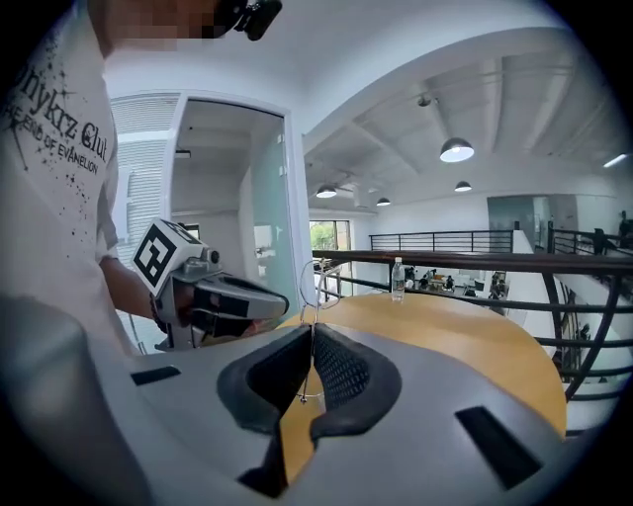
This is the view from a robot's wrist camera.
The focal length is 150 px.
Input: Quick one: depth of the surface at (298,296)?
Output: 1.35m
Input: Range to the surface at (344,184)?
Output: 4.12m
Input: Give the 3D distance separating the surface at (298,296) and the surface at (344,202).
Output: 4.67m
